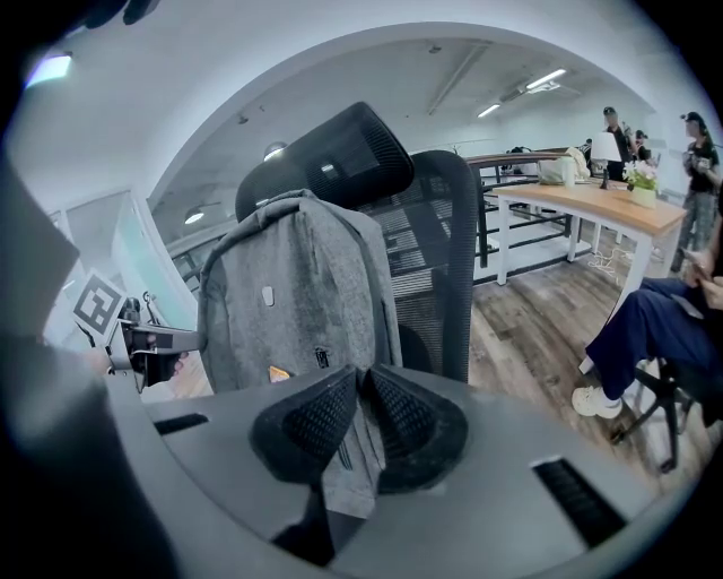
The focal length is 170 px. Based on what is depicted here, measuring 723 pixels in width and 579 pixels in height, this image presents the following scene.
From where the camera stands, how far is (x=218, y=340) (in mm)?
196

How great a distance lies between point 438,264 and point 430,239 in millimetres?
40

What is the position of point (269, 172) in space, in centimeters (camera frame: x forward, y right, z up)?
(27.4, -18.5, 22.2)

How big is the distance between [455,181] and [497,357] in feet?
3.194

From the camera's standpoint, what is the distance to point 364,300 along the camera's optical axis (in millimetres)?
118

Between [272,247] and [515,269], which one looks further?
[515,269]

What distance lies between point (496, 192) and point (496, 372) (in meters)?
1.103

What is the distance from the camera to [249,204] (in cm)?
29.1

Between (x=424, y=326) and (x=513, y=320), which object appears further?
(x=513, y=320)

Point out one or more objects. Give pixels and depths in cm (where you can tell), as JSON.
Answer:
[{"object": "backpack", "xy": [295, 294], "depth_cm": 15.7}, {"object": "wooden table", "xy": [575, 199]}]

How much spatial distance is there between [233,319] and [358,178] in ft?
0.885

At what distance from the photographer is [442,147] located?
13.592ft

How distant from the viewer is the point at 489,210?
109.6cm

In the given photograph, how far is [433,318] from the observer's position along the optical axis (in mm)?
256

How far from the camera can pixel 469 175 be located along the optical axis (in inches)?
8.15

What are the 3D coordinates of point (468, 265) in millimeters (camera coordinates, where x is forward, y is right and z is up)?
(229, 154, 31)

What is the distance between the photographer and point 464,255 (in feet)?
0.752
